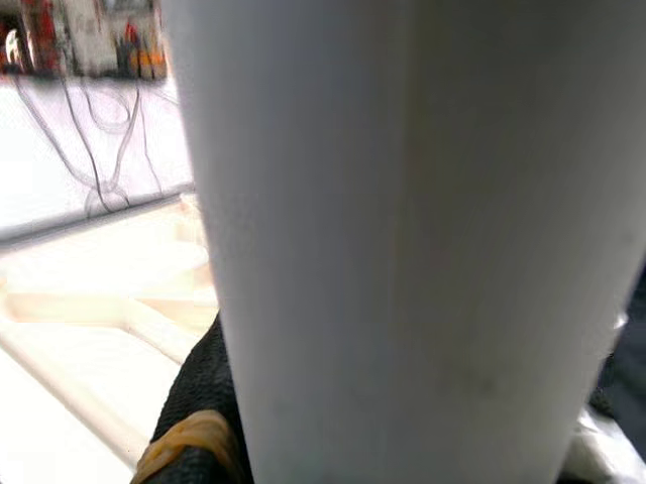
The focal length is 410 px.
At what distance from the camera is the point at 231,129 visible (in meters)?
0.05

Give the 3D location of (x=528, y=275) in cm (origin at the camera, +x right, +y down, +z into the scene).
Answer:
(2.4, 0.4, 4.7)

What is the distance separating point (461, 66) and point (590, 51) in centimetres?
1.3

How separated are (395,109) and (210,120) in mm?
22

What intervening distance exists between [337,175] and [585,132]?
2.6cm

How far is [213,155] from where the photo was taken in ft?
0.17

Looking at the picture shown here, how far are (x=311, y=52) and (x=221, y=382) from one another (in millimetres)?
52

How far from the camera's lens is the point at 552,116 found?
0.04 metres

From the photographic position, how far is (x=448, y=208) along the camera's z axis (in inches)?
1.72

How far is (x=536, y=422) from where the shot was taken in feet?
0.19

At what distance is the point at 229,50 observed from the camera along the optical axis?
4.4 cm

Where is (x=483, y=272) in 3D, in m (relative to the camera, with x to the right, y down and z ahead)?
(0.019, 0.004, 0.047)

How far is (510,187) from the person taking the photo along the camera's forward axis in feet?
0.14

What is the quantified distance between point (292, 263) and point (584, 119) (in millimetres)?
35

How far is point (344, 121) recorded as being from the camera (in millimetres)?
42

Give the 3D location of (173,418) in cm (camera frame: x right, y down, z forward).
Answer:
(-2.4, 2.8, 6.4)

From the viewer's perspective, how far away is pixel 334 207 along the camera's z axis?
46 millimetres

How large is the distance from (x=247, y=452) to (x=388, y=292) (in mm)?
39
